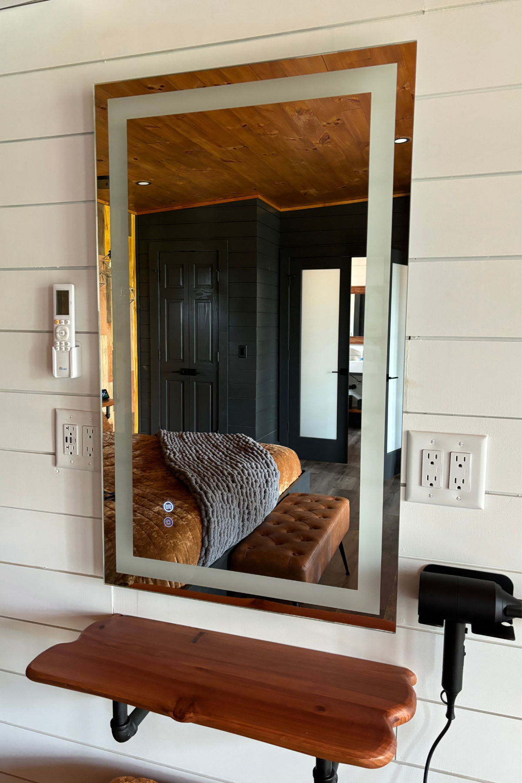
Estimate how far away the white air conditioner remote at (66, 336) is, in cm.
132.8
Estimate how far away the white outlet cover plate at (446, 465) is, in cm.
105.6
